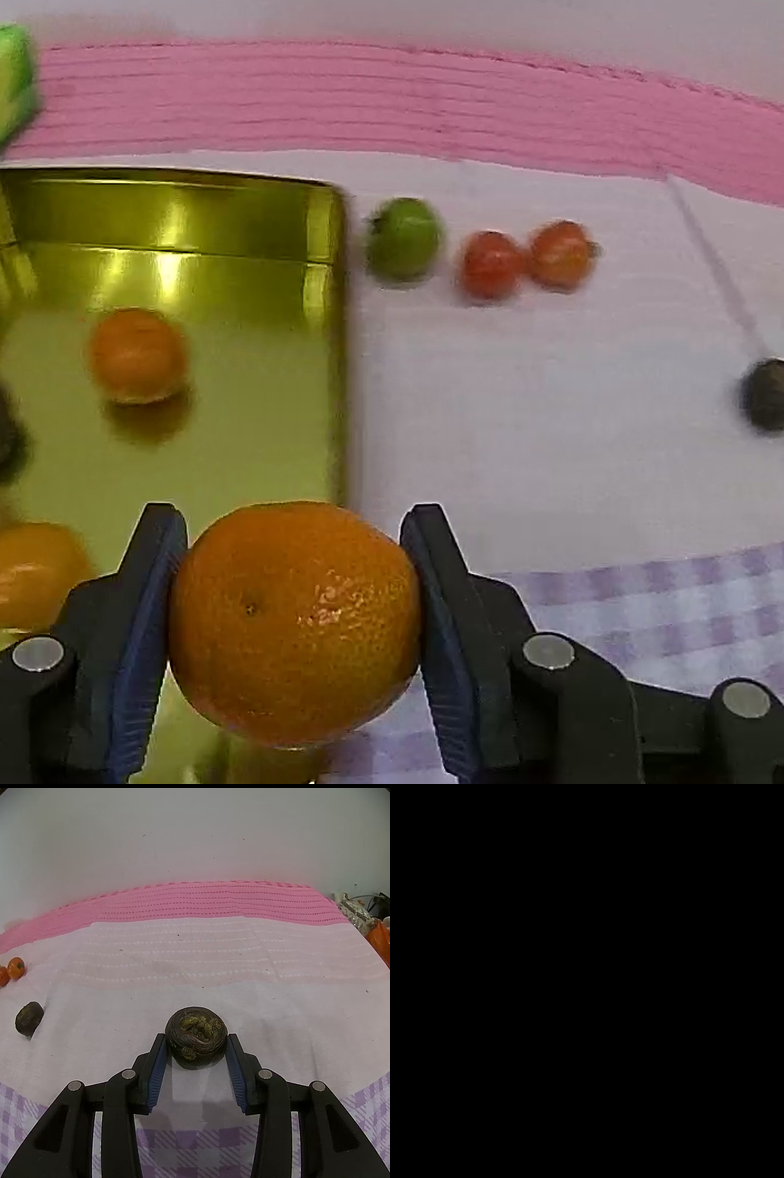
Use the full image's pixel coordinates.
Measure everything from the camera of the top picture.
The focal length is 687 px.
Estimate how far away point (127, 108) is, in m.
0.400
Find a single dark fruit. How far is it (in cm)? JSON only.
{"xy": [774, 394], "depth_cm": 25.9}
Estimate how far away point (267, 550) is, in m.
0.094
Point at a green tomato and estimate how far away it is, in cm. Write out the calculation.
Location: (402, 239)
Opposite edges: (404, 198), (404, 286)
Size in pixels = 286 − 198 = 88 px
Real size ≈ 4.0 cm
Distance = focal length × real size ÷ size in pixels = 687 × 4.0 ÷ 88 = 31.2 cm
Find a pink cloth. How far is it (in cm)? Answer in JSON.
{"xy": [522, 373], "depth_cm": 28.3}
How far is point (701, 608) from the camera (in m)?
0.215
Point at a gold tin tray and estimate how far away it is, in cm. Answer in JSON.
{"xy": [288, 327], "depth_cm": 29.1}
